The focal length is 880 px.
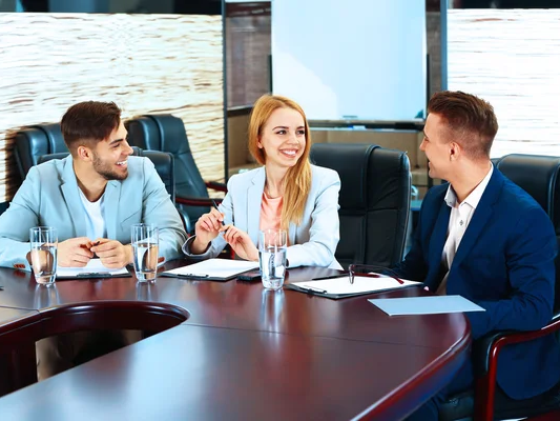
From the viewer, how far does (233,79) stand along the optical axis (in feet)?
24.0

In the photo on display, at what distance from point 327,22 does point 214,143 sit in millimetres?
1230

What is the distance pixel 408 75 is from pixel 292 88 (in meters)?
0.91

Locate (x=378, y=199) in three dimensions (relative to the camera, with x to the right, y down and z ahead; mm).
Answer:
(396, -44, 3539)

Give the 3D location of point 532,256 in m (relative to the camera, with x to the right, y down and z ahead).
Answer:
(0.72, 0.13, 2.52)

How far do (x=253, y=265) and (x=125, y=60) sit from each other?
3218mm

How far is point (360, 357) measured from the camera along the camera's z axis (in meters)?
1.92

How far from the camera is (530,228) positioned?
2.56m

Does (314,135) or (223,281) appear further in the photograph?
(314,135)

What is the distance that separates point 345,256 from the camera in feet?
11.8

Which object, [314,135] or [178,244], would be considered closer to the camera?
[178,244]

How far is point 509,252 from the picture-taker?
258 cm

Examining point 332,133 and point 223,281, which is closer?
point 223,281

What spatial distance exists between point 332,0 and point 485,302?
13.9ft

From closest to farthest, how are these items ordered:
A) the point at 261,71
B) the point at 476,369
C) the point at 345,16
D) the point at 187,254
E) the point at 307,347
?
the point at 307,347, the point at 476,369, the point at 187,254, the point at 345,16, the point at 261,71

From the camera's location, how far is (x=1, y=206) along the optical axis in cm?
480

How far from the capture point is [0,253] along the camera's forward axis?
9.61ft

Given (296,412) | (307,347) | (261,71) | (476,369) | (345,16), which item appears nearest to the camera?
(296,412)

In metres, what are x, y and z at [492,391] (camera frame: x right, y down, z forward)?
(0.58, 0.49, 2.40)

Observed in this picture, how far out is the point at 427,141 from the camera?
112 inches

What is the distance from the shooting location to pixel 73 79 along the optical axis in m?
5.26

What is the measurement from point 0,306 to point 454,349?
123 cm

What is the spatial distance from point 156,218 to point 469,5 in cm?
307
